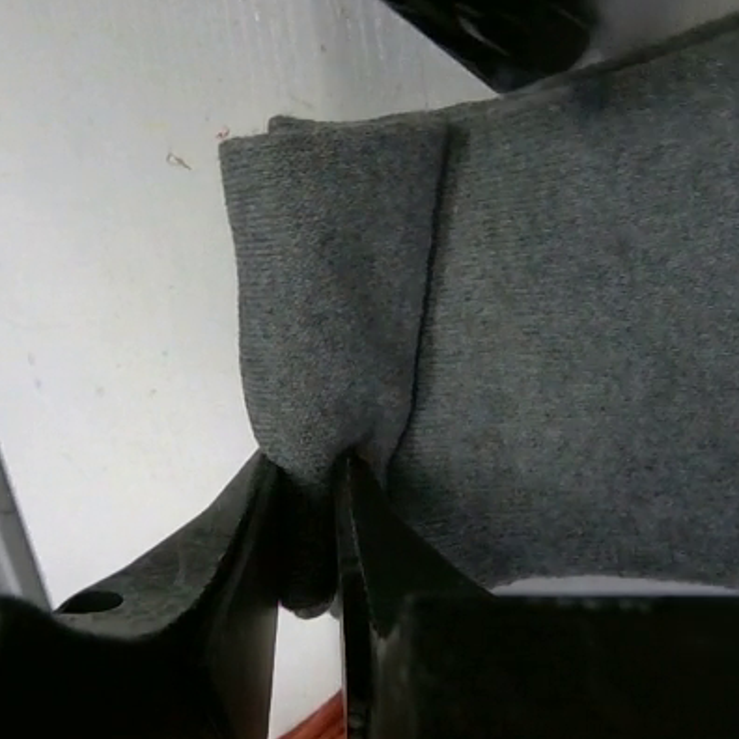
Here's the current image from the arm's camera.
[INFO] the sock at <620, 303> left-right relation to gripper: right
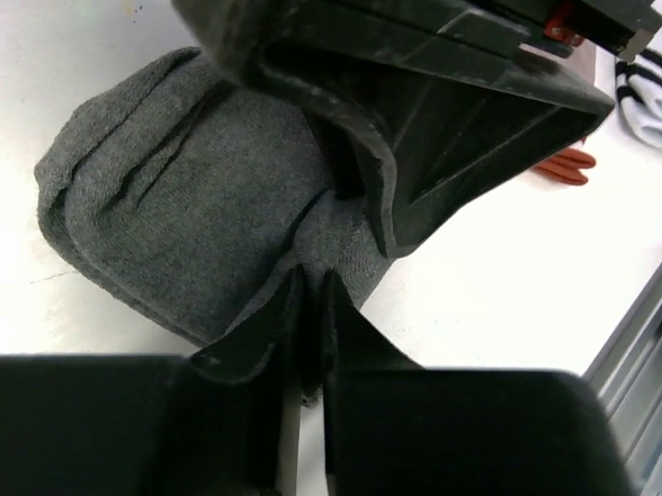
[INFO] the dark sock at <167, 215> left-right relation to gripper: left
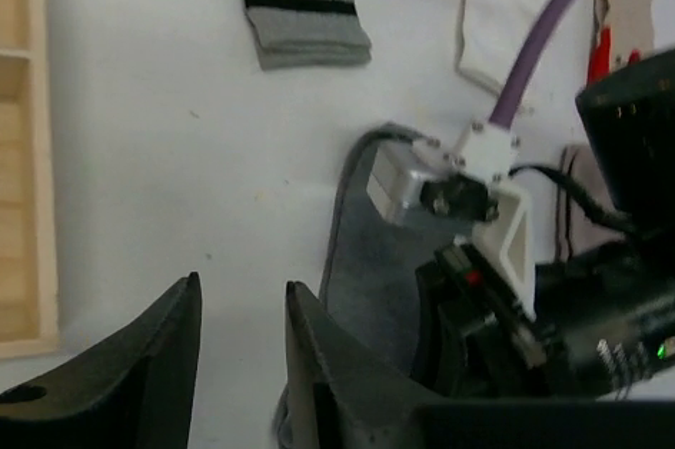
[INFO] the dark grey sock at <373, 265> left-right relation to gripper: right
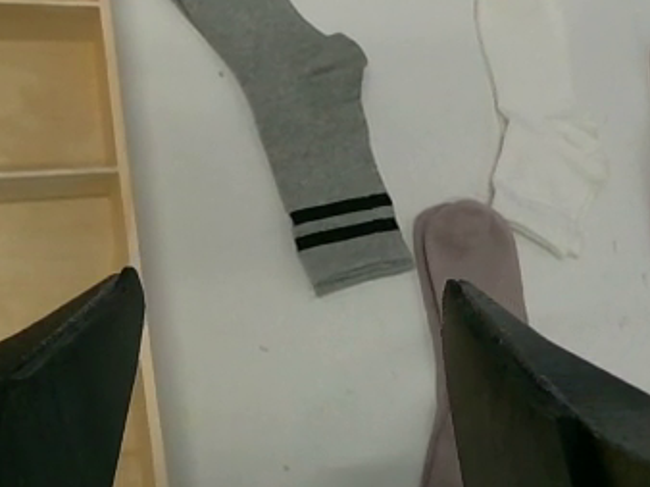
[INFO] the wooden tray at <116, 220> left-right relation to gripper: left
